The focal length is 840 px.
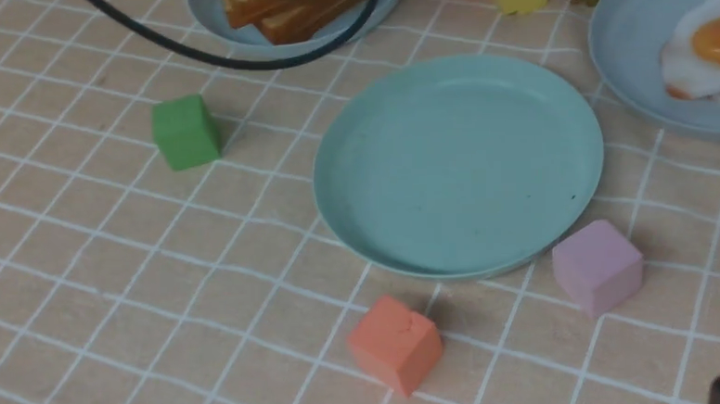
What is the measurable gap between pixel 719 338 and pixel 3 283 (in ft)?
1.491

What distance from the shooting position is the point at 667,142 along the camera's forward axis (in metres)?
0.526

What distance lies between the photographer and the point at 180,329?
52.6 cm

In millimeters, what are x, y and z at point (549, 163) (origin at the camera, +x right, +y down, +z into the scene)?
(121, -25, 532)

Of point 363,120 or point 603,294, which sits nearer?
point 603,294

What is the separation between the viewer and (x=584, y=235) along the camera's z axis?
45.7 cm

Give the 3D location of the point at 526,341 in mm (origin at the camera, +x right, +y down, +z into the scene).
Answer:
(93, 78, 463)

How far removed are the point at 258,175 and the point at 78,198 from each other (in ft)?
0.437

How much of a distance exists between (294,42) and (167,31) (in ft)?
0.413

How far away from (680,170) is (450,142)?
0.490 ft

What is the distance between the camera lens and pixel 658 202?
1.619 ft

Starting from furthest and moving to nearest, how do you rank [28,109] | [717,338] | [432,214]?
1. [28,109]
2. [432,214]
3. [717,338]

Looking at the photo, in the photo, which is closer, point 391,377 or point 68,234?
point 391,377

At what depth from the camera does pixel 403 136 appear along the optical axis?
1.889ft

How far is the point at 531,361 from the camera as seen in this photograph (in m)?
0.454

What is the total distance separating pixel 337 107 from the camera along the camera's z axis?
61.5 centimetres

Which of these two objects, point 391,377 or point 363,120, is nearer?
point 391,377

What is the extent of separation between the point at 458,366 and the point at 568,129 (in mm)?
180

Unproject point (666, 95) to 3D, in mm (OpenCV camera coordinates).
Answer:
(202, -70, 545)

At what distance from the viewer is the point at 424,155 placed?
56.2 centimetres

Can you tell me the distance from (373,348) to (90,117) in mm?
343

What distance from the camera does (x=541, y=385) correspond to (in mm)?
444

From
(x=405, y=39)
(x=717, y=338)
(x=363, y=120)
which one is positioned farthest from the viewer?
(x=405, y=39)
